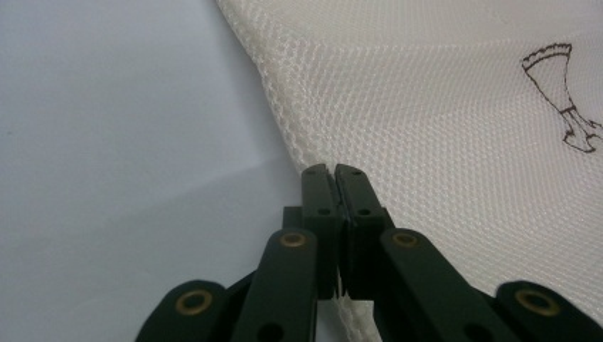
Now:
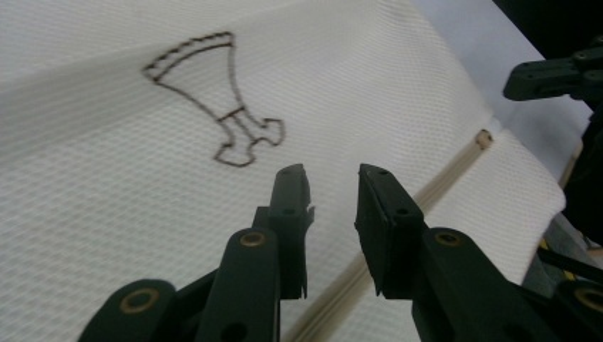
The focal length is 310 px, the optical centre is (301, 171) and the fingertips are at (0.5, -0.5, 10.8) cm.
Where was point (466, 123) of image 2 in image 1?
out of view
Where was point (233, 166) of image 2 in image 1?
[580, 150]
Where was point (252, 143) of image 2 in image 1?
[587, 136]
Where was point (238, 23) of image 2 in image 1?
[577, 38]
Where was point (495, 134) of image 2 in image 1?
out of view
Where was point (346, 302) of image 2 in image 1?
out of view
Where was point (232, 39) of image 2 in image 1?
[570, 50]
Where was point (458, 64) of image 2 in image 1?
out of view
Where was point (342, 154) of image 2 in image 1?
out of view
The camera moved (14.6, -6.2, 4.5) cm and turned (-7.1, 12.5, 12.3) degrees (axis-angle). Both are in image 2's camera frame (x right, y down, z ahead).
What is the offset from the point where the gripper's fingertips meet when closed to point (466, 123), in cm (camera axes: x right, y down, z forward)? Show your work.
In image 1: out of view, so can't triangulate
Estimated depth ≈ 23.8 cm
Right of the camera = (x − centre x) × depth ÷ focal length = (466 − 301) × 23.8 ÷ 310 = 12.7 cm
Down from the camera = (y − centre y) × depth ÷ focal length = (123 − 171) × 23.8 ÷ 310 = -3.7 cm
Offset = (right, down, depth) − fingertips = (12.7, -3.7, 23.8) − (0.5, -0.5, 10.8) = (12.2, -3.2, 13.0) cm
Would closing now pinch that exact spot? no
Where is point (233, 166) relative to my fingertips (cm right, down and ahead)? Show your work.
In image 1: (580, 150)
Lens distortion: small
Without the rotation = (580, 150) rotated by (7.1, -12.5, -12.3) degrees = (469, 71)
Disparity in x = 469 − 233 = 236 px
Pixels from centre = 469 − 301 = 168 px
Depth = (focal length × move right − pixels from centre × move ahead) ÷ disparity = (310 × 14.6 − 168 × 4.5) ÷ 236 = (4526 − 756) ÷ 236 = 3770 ÷ 236 = 16.0 cm
Right of the camera = (x − centre x) × depth ÷ focal length = (233 − 301) × 16.0 ÷ 310 = -3.5 cm
Down from the camera = (y − centre y) × depth ÷ focal length = (166 − 171) × 16.0 ÷ 310 = -0.3 cm
Offset = (right, down, depth) − fingertips = (-3.5, -0.3, 16.0) − (0.5, -0.5, 10.8) = (-4.0, 0.2, 5.2) cm
Would closing now pinch that exact spot? no
